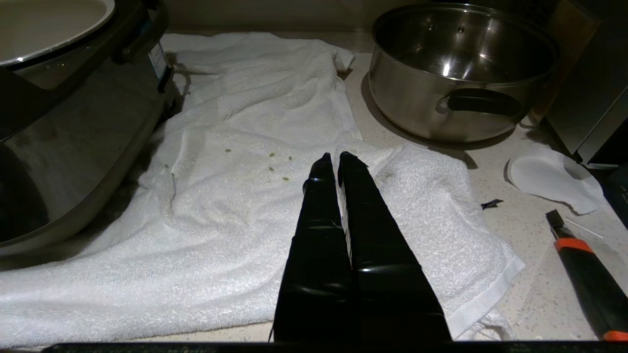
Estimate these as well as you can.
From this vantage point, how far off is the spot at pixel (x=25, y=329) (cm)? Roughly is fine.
27 cm
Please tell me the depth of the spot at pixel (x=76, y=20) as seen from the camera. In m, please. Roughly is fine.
0.33 m
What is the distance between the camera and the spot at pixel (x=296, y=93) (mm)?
523 mm
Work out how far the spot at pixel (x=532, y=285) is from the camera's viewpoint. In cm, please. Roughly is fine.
32 cm
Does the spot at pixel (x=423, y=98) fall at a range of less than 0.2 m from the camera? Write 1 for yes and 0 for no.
0
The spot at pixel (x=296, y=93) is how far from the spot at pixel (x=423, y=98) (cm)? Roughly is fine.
21 cm
